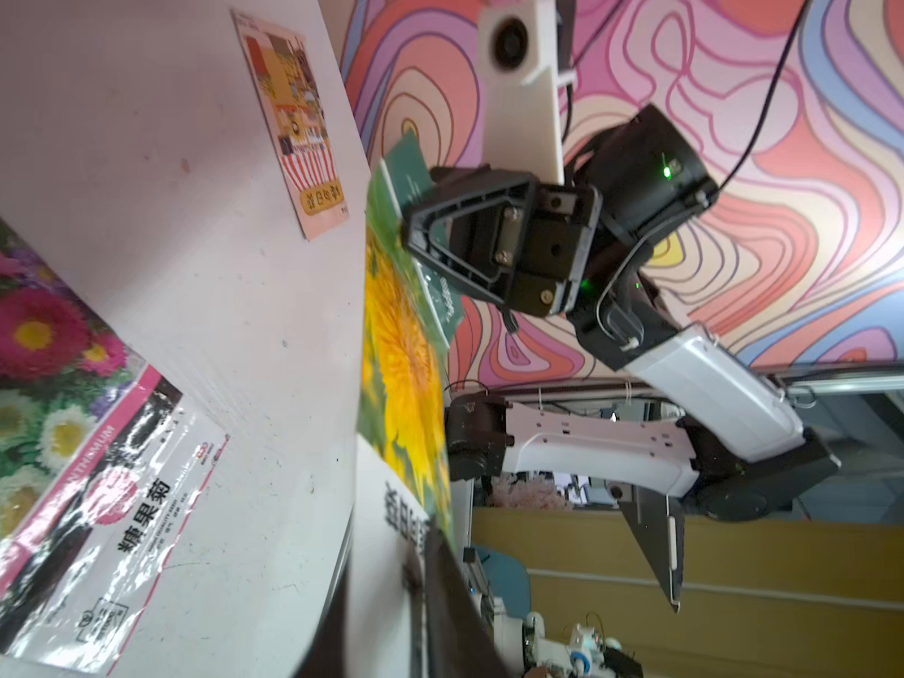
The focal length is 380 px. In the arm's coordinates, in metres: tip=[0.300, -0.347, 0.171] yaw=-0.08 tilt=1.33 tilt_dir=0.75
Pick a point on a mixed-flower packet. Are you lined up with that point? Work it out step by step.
Mixed-flower packet: pixel (35, 457)
Spot straight below the gripper: (19, 523)
Gap right in the picture ≈ -0.001 m
Gap up in the picture ≈ 0.023 m
Picture right, in the arm's axes = (cos(yaw), sin(yaw)) = (cos(-0.08), sin(-0.08)) = (0.997, -0.080)
Picture up, in the arm's axes = (-sin(yaw), cos(yaw)) = (0.080, 0.997)
Move = gap right * picture right + gap up * picture up = -0.001 * (0.997, -0.080) + 0.023 * (0.080, 0.997) = (0.001, 0.023) m
Goal = tip + move = (0.300, -0.347) + (0.001, 0.023) = (0.301, -0.324) m
Length of the move = sqrt(0.001^2 + 0.023^2) = 0.023 m
Lined up (within 0.02 m)? 0.023 >= 0.02, so no
